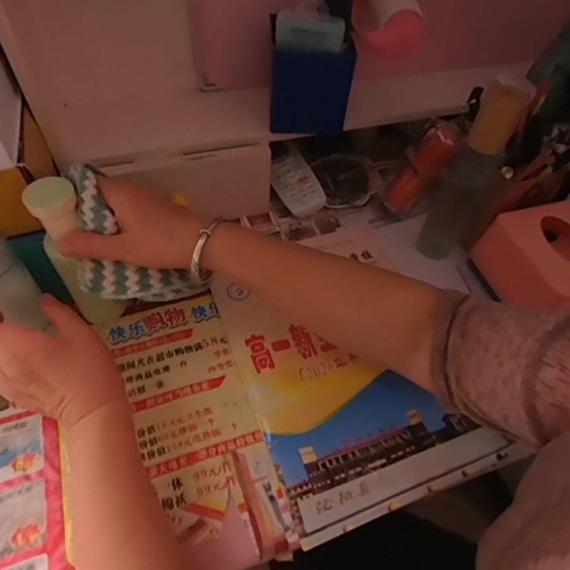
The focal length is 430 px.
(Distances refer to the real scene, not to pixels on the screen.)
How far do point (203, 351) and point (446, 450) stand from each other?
233 mm

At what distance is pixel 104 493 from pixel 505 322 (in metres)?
0.28

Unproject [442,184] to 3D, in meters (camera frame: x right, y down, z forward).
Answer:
(0.183, -0.117, 0.501)

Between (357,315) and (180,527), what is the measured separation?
0.681ft

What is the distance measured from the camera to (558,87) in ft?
1.73

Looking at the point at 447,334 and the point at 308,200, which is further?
the point at 308,200

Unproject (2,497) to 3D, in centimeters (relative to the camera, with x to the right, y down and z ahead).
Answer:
(-21.6, 16.2, 32.9)

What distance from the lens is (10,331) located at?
0.30 meters

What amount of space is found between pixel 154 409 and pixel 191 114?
1.169 feet

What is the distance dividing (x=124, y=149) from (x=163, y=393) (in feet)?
1.04

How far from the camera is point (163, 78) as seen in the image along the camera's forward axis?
19.76 inches

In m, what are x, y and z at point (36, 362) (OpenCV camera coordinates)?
(-0.168, 0.052, 0.292)

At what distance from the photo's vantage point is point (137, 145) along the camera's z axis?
1.757 ft

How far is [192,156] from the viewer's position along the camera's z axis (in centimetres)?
44.8

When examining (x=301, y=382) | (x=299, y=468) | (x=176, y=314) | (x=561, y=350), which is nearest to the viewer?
(x=561, y=350)

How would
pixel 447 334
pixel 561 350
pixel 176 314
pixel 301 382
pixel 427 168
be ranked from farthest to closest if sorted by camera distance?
pixel 427 168, pixel 176 314, pixel 301 382, pixel 447 334, pixel 561 350

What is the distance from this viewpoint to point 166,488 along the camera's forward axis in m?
0.34

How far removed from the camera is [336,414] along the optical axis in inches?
14.98

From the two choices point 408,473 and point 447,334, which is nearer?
point 447,334

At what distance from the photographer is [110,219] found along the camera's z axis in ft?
1.08

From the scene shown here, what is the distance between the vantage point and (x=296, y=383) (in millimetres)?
393

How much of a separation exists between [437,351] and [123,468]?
0.763 feet
